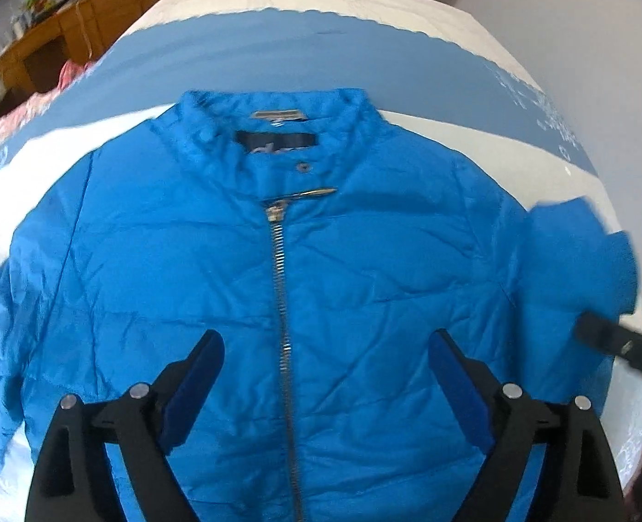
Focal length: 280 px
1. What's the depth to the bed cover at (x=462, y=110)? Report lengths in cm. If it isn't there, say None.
30.5
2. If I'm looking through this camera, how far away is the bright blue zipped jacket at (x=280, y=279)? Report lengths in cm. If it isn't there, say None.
16.5
